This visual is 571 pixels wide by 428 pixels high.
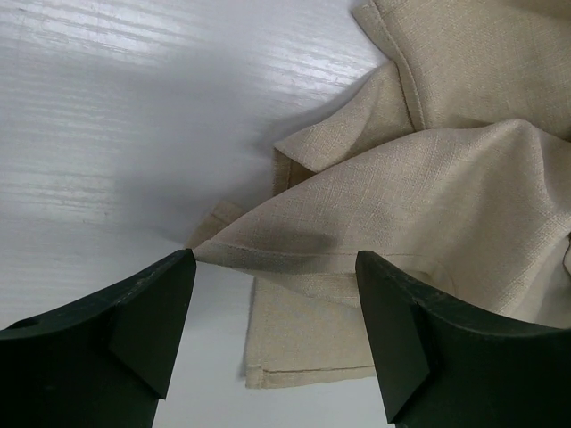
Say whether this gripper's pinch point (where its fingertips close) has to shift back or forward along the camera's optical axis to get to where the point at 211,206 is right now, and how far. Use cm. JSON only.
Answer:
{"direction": "forward", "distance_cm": 1.9}

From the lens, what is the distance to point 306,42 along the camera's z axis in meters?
0.154

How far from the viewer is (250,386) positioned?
21.7 centimetres

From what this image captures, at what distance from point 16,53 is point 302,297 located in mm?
170

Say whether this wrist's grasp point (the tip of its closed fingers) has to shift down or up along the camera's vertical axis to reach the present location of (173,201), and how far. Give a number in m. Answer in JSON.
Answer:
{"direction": "up", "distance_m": 0.025}

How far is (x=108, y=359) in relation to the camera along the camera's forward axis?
0.080 metres

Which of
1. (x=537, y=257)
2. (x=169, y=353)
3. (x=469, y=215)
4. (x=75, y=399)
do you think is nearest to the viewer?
(x=75, y=399)

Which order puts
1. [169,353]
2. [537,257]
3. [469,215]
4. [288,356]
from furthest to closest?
1. [288,356]
2. [469,215]
3. [537,257]
4. [169,353]

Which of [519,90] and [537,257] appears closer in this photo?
[537,257]

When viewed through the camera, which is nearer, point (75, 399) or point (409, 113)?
point (75, 399)

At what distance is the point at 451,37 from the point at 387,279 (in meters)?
0.124

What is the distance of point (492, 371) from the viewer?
54 millimetres

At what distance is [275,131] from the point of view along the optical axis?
6.49 inches

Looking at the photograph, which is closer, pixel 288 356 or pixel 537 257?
pixel 537 257

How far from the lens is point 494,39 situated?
0.545 ft

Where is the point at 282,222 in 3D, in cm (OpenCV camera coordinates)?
(-0.2, 0.1, 15.0)

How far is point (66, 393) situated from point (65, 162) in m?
0.108

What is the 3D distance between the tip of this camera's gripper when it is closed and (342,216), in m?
0.035

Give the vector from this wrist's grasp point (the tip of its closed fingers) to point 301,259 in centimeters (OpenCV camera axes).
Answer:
(1.2, 0.2, 0.6)

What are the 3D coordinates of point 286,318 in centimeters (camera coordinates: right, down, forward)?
(-0.1, 5.9, 20.7)

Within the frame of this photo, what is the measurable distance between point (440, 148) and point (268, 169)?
0.081 metres

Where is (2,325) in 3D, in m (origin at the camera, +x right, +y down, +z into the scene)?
(-0.132, 0.049, 0.159)

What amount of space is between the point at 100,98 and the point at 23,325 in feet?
0.324

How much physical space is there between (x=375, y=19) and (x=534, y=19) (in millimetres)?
77

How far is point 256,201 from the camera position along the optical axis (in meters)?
0.175

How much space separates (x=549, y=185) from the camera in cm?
15.5

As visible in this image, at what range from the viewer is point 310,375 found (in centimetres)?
23.0
